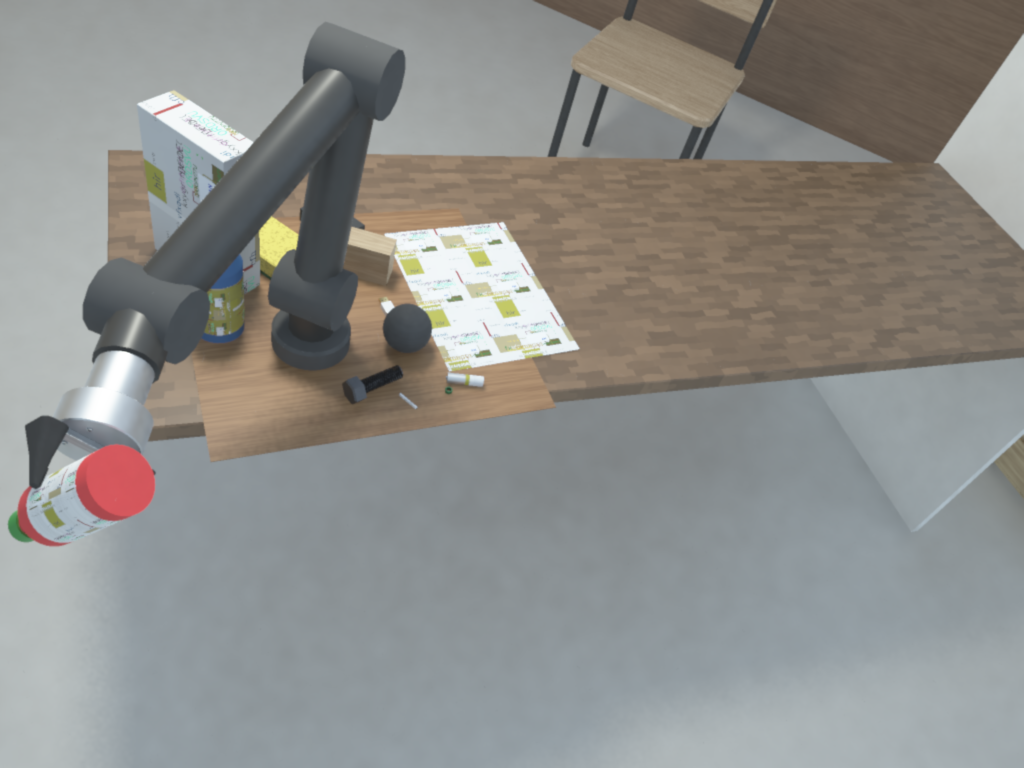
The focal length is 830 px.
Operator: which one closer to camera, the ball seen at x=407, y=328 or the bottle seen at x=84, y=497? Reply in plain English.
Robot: The bottle sits closer.
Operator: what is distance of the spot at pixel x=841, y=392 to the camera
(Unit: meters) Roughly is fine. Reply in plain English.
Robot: Somewhere near 2.3 m.
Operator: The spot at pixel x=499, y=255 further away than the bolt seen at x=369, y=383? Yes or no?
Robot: yes
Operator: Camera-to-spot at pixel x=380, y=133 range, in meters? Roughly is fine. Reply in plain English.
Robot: That's 2.7 m.
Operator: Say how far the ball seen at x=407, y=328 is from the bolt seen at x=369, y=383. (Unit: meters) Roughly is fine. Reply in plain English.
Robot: Approximately 0.1 m.
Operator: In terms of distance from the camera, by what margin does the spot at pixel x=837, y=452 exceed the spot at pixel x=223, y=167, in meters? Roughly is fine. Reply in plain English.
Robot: It's 1.2 m farther away.
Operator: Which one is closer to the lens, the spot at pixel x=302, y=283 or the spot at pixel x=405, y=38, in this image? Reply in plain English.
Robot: Closer: the spot at pixel x=302, y=283
